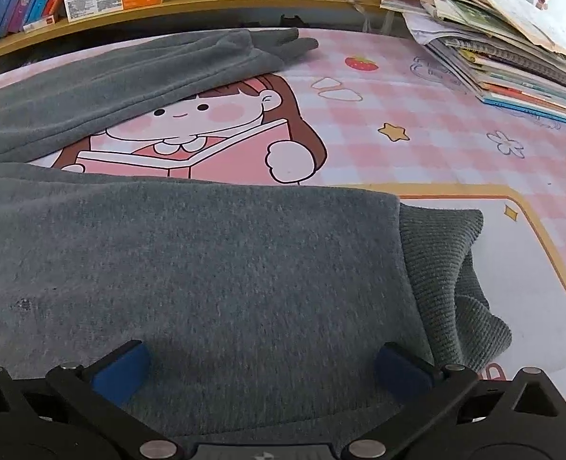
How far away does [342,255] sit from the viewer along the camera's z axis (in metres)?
0.150

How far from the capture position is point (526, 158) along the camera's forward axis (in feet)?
0.898

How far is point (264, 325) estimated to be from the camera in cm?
13.2

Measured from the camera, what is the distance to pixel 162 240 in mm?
155

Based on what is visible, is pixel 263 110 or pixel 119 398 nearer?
pixel 119 398

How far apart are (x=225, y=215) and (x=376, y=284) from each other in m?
0.074

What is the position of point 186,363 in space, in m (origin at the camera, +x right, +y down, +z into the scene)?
(-0.036, 0.050, 0.123)

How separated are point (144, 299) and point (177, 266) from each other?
0.067ft

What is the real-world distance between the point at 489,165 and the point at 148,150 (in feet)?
0.877

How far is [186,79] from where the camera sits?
0.956 ft

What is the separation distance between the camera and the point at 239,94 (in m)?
0.293

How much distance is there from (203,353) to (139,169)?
0.487 feet

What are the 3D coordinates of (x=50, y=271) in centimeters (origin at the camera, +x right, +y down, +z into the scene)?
(-11.2, 1.8, 14.4)

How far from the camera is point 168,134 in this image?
0.252 m

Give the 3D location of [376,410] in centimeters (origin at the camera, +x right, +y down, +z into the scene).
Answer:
(3.5, 6.6, 11.6)

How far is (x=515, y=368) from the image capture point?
0.143 metres

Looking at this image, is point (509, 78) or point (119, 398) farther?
point (509, 78)

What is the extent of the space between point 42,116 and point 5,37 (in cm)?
36.9

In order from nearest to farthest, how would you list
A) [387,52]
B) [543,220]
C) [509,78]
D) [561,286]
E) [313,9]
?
[561,286] < [543,220] < [509,78] < [387,52] < [313,9]

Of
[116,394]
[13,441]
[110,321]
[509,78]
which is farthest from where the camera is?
[509,78]

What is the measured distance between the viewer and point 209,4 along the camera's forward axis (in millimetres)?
406

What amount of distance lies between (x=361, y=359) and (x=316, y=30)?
43.9 cm
